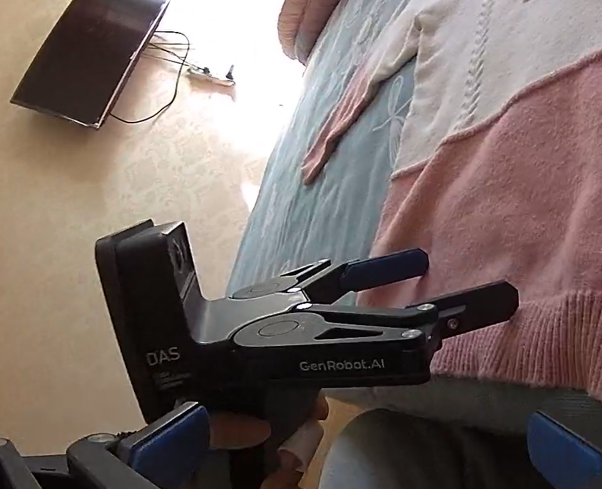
The actual distance between the spot at column 87, row 348 and the spot at column 18, row 254 is close to 18.5 inches.
Along the optical axis, the spot at column 87, row 348 lies beyond the spot at column 136, row 302 by 61.5 inches.
The camera is separated from the spot at column 18, row 254 by 69.3 inches.
The spot at column 137, row 343 lies at roughly 8.6 inches from the camera.
The spot at column 269, row 447 lies at roughly 10.1 inches from the camera.
In camera coordinates, the spot at column 154, row 442 has a depth of 4.0 inches.
